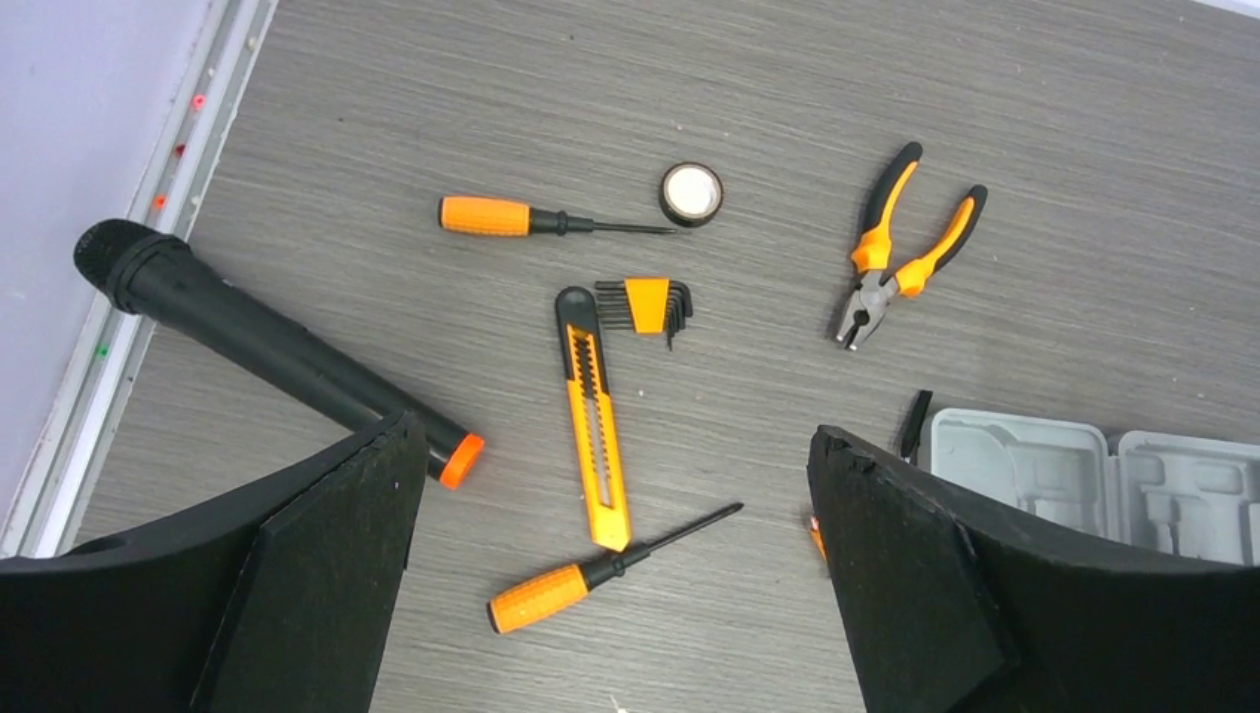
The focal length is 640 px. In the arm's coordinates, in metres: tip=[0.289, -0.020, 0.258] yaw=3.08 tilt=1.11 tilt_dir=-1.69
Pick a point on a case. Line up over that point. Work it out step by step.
Case: at (1156, 490)
Where the gripper would land: (573, 482)
Error right in the picture ≈ 0.384 m
Error up in the picture ≈ -0.004 m
Picture right, in the arm's axes = (cos(yaw), sin(yaw)) = (cos(3.08), sin(3.08)) = (-0.998, 0.062)
Picture up, in the arm's axes = (-sin(yaw), cos(yaw)) = (-0.062, -0.998)
Move = error right · picture right + error up · picture up = 0.384 · (-0.998, 0.062) + (-0.004) · (-0.062, -0.998) = (-0.383, 0.028) m
Goal = tip + move = (0.289, -0.020) + (-0.383, 0.028) = (-0.094, 0.008) m
Distance to move = √((-0.383)² + 0.028²) = 0.384 m
Lined up before moving (within 0.02 m)? 0.384 ≥ 0.02, so no
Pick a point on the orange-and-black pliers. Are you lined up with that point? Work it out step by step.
Orange-and-black pliers: at (877, 288)
Where the gripper would land: (573, 482)
Error right in the picture ≈ 0.194 m
Error up in the picture ≈ 0.124 m
Picture right, in the arm's axes = (cos(yaw), sin(yaw)) = (cos(3.08), sin(3.08)) = (-0.998, 0.062)
Picture up, in the arm's axes = (-sin(yaw), cos(yaw)) = (-0.062, -0.998)
Move = error right · picture right + error up · picture up = 0.194 · (-0.998, 0.062) + 0.124 · (-0.062, -0.998) = (-0.201, -0.112) m
Goal = tip + move = (0.289, -0.020) + (-0.201, -0.112) = (0.088, -0.132) m
Distance to move = √((-0.201)² + (-0.112)²) = 0.230 m
Lined up (within 0.02 m)? 0.230 ≥ 0.02, so no
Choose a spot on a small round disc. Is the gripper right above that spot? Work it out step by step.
Small round disc: at (693, 196)
Where the gripper would land: (573, 482)
Error right in the picture ≈ 0.073 m
Error up in the picture ≈ 0.183 m
Picture right, in the arm's axes = (cos(yaw), sin(yaw)) = (cos(3.08), sin(3.08)) = (-0.998, 0.062)
Picture up, in the arm's axes = (-sin(yaw), cos(yaw)) = (-0.062, -0.998)
Move = error right · picture right + error up · picture up = 0.073 · (-0.998, 0.062) + 0.183 · (-0.062, -0.998) = (-0.084, -0.178) m
Goal = tip + move = (0.289, -0.020) + (-0.084, -0.178) = (0.205, -0.198) m
Distance to move = √((-0.084)² + (-0.178)²) = 0.197 m
Lined up (within 0.02 m)? 0.197 ≥ 0.02, so no
